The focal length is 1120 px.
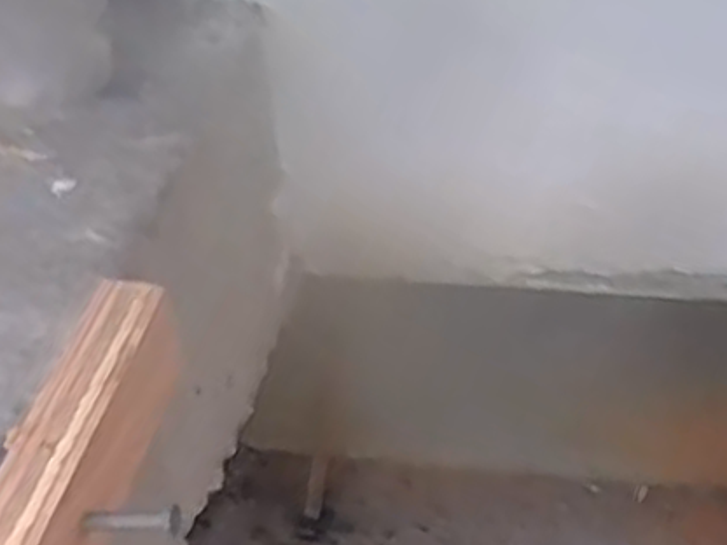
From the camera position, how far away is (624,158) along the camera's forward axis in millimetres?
461

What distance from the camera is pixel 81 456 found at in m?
0.286

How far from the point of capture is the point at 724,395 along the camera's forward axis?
71.2 centimetres

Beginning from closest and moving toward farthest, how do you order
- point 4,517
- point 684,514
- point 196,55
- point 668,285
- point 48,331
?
1. point 4,517
2. point 48,331
3. point 196,55
4. point 668,285
5. point 684,514

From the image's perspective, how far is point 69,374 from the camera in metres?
0.304

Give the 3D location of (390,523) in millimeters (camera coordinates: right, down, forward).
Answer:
(18, 169, 753)

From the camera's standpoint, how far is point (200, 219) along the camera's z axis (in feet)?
1.320

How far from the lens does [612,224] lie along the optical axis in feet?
1.577

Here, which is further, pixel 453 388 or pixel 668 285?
pixel 453 388

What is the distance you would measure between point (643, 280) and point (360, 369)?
1.018ft

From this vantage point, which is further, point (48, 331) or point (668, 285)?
point (668, 285)

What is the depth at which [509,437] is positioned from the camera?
2.527 feet

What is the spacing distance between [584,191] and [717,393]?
29.7 cm

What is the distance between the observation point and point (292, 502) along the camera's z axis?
0.775m

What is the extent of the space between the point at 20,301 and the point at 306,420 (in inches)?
18.77

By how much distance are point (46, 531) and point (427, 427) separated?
526 millimetres

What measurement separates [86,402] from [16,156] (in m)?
0.119

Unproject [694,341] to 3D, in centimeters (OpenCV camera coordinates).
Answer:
(20.9, 4.4, 68.9)

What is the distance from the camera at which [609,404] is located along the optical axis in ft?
2.414

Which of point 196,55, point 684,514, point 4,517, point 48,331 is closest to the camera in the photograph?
point 4,517

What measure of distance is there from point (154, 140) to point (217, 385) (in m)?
0.100

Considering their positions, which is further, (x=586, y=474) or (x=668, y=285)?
(x=586, y=474)

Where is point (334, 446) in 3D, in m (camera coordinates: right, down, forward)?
(-0.020, 0.123, 0.800)
